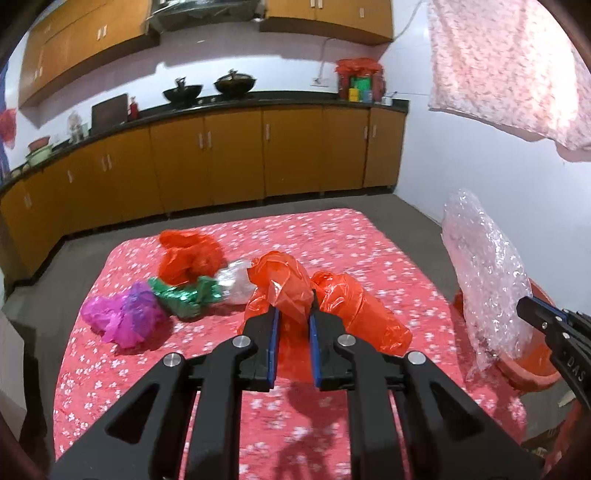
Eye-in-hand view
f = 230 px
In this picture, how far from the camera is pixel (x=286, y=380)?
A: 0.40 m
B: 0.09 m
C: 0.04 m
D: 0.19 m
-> D
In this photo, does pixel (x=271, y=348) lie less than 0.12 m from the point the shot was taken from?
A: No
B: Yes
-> B
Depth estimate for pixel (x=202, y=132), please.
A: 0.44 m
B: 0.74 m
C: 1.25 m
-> C
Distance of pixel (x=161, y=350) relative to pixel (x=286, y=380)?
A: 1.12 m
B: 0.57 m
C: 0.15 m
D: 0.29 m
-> C
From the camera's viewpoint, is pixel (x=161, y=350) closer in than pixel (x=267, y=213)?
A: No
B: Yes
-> B
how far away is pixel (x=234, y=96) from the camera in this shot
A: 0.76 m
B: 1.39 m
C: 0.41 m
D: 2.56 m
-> B
